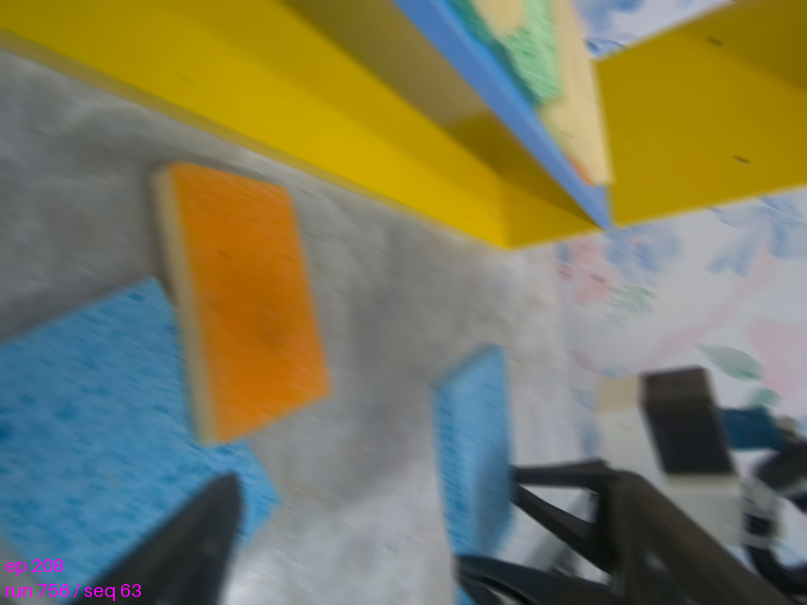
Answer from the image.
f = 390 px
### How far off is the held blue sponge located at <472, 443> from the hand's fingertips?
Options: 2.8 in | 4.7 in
4.7 in

